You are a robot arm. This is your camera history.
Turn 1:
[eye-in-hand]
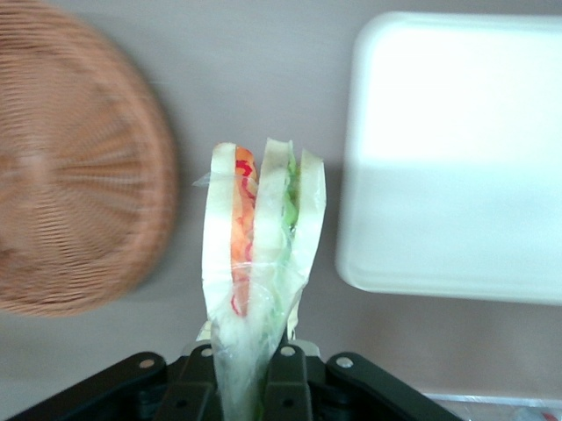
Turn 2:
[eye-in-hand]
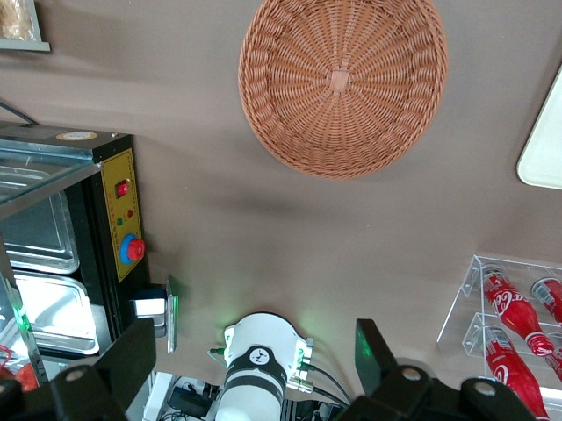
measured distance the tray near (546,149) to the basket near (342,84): 33.6 cm
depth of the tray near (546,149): 53.0 cm
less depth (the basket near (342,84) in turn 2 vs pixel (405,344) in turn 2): the basket near (342,84) in turn 2
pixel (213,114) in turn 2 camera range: 57.5 cm
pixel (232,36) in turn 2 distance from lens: 52.2 cm
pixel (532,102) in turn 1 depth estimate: 30.5 cm
